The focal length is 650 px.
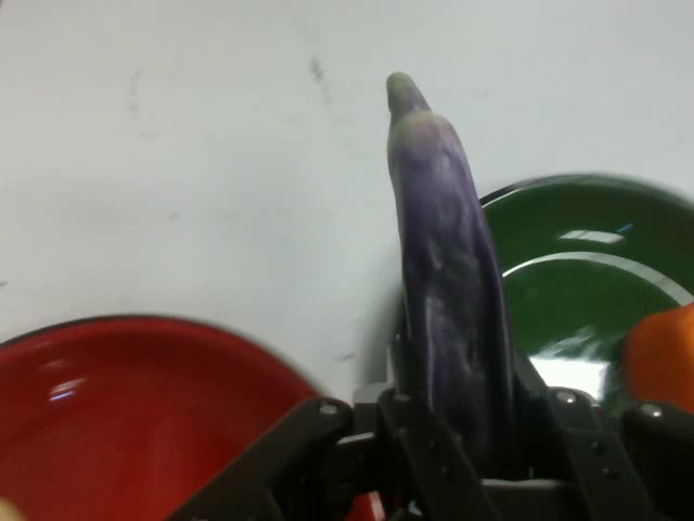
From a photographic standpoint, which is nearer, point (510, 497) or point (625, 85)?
point (510, 497)

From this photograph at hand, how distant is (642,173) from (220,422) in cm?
29.0

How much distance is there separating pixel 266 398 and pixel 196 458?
0.140 feet

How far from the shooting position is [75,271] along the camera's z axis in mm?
351

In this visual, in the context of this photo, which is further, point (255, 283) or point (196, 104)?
point (196, 104)

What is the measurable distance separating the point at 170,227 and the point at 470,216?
9.46 inches

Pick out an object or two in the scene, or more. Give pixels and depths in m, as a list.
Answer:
- eggplant (451, 303): 0.159 m
- red plate (142, 401): 0.315 m
- green plate (565, 228): 0.371 m

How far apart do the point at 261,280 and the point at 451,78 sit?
0.191 meters

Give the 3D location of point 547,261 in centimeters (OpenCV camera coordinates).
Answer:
(11.2, 0.1, 36.9)

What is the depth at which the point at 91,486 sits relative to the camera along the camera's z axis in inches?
11.81

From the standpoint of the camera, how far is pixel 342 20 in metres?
0.453

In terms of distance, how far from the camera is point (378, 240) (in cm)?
37.3

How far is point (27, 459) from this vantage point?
0.991 ft

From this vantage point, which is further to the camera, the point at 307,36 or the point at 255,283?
the point at 307,36

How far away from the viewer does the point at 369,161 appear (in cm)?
39.9

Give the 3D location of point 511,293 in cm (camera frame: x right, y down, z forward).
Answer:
(8.9, 1.9, 35.8)

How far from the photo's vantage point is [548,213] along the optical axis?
36.6cm

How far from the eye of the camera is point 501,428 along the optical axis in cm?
14.9
